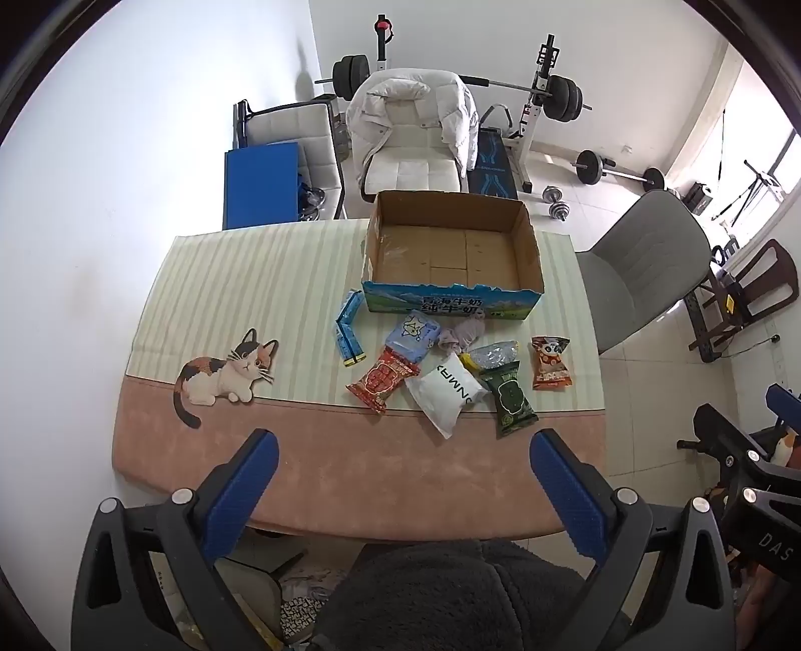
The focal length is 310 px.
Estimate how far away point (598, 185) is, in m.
1.844
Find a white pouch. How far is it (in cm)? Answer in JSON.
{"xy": [449, 387], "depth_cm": 50.5}
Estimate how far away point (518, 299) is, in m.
0.524
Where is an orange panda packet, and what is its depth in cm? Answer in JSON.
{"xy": [551, 374], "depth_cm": 54.4}
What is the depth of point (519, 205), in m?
0.604
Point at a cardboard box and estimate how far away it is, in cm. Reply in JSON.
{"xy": [438, 252], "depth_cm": 66.9}
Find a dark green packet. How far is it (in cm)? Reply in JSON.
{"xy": [515, 414], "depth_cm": 50.6}
